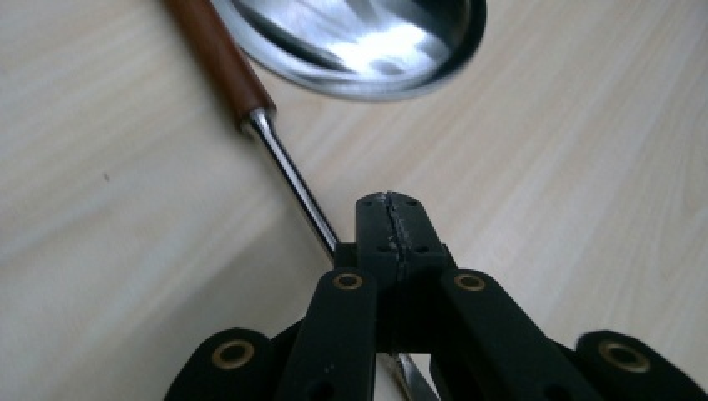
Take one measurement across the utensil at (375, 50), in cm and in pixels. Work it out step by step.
Real size ≈ 11.3 cm
Opposite edges: (246, 50), (475, 50)
Size in the image = 475 - 246 = 229 px
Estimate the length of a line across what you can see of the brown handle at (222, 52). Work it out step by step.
Real size ≈ 1.5 cm
Opposite edges: (205, 63), (236, 44)
Size in the image = √((236 - 205)² + (63 - 44)²) = 36 px
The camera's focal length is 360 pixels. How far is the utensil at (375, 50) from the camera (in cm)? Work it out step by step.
Distance = focal length · real size / size in the image = 360 · 11.3 / 229 = 17.8 cm
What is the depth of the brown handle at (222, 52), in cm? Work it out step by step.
Distance = focal length · real size / size in the image = 360 · 1.5 / 36 = 15.0 cm
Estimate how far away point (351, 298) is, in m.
0.066
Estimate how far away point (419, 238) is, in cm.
8.3
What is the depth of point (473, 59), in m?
0.185
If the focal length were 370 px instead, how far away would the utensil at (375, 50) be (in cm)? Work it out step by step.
Distance = focal length · real size / size in the image = 370 · 11.3 / 229 = 18.3 cm
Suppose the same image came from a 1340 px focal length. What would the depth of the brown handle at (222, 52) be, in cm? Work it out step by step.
Distance = focal length · real size / size in the image = 1340 · 1.5 / 36 = 55.8 cm
